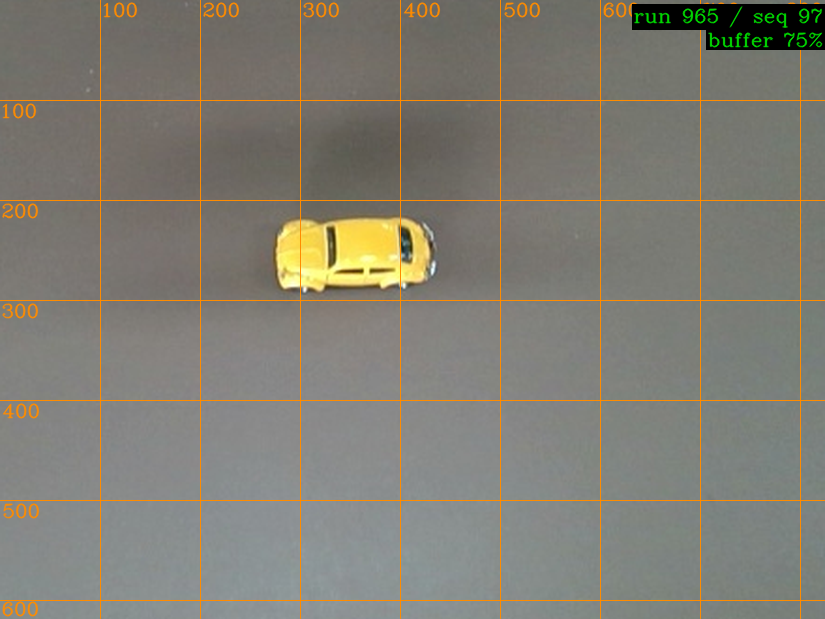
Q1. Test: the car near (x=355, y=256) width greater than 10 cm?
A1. No.

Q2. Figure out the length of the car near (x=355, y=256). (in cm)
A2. Maybe 10.9 cm.

